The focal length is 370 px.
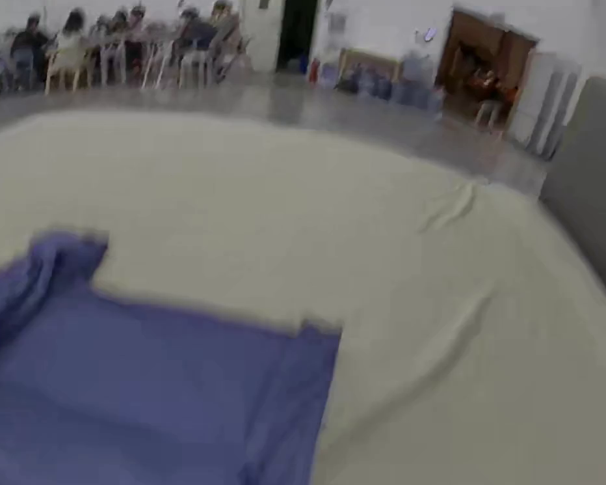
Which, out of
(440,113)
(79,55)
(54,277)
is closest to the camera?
(54,277)

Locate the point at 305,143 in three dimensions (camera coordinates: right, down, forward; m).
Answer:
(0.008, -0.298, 1.100)

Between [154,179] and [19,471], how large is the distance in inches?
24.68

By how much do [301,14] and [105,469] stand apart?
782.8cm

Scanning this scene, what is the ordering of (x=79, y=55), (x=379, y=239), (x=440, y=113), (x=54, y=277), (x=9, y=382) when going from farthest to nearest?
(x=440, y=113) > (x=79, y=55) > (x=379, y=239) > (x=54, y=277) > (x=9, y=382)

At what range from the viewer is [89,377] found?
30.7cm

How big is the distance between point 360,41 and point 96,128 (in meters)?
6.439

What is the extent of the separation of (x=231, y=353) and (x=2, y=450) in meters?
0.248

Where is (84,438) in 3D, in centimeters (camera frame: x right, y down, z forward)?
(-19.1, 15.8, 24.9)

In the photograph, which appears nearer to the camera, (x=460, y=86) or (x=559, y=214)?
(x=559, y=214)

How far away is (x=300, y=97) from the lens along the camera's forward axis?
5501mm

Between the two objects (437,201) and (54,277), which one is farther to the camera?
(437,201)

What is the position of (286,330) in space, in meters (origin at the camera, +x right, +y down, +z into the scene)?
(-0.019, 0.100, 0.415)

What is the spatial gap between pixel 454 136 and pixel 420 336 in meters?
5.839

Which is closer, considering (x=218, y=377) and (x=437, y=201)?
(x=218, y=377)

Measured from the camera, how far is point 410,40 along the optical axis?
6.088 meters

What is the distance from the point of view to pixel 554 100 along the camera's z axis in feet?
16.964

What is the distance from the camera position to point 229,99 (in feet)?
16.095

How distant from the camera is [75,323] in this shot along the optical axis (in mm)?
365

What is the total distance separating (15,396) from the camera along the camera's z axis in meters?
0.267

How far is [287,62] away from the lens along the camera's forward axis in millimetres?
7118

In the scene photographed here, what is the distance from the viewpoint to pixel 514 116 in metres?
6.164

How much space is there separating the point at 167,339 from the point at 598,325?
0.753 m
